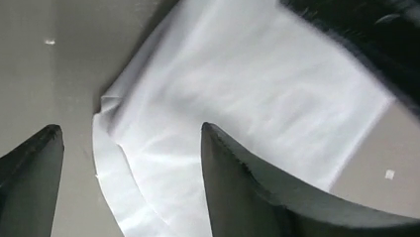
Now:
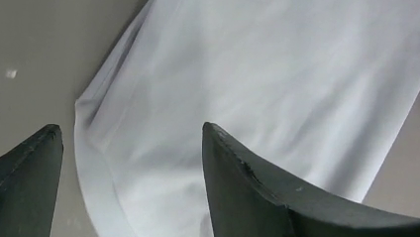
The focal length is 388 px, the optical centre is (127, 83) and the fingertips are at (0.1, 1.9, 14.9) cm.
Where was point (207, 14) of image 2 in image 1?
[230, 17]
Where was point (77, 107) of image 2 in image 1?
[102, 101]
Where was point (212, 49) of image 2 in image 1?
[229, 50]
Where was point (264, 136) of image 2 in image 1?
[260, 125]
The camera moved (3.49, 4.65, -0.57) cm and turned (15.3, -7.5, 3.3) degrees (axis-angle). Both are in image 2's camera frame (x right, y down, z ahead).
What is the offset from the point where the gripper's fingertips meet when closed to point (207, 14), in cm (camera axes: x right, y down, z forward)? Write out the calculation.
Match in image 1: (230, 17)
Lens distortion: small
Without the rotation = (230, 17) rotated by (-15.3, 7.5, -3.3) degrees = (284, 113)
Parallax in y = 113 - 14 = 99 px
Pixels from centre = 113 - 83 = 30 px
Depth = (focal length × move down - pixels from centre × move ahead) / parallax = (388 × 4.65 - 30 × (-0.57)) / 99 = (1804.2 - (-17.1)) / 99 = 1821.3 / 99 = 18.4 cm
Right of the camera = (x - centre x) × depth / focal length = (207 - 127) × 18.4 / 388 = 3.8 cm
Down from the camera = (y - centre y) × depth / focal length = (14 - 83) × 18.4 / 388 = -3.3 cm
Offset = (right, down, depth) - fingertips = (3.8, -3.3, 18.4) - (0.1, 1.9, 14.9) = (3.7, -5.2, 3.5) cm
If I closed now, would that point be between the fingertips? no
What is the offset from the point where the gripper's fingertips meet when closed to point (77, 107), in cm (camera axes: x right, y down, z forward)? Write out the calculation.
Match in image 1: (102, 101)
Lens distortion: small
Without the rotation = (102, 101) rotated by (-15.3, 7.5, -3.3) degrees = (157, 209)
Parallax in y = 209 - 107 = 102 px
Pixels from centre = 209 - 83 = 126 px
Depth = (focal length × move down - pixels from centre × move ahead) / parallax = (388 × 4.65 - 126 × (-0.57)) / 102 = (1804.2 - (-71.82)) / 102 = 1876.02 / 102 = 18.4 cm
Right of the camera = (x - centre x) × depth / focal length = (77 - 127) × 18.4 / 388 = -2.4 cm
Down from the camera = (y - centre y) × depth / focal length = (107 - 83) × 18.4 / 388 = 1.1 cm
Offset = (right, down, depth) - fingertips = (-2.4, 1.1, 18.4) - (0.1, 1.9, 14.9) = (-2.5, -0.8, 3.5) cm
If I closed now, would that point be between the fingertips? no
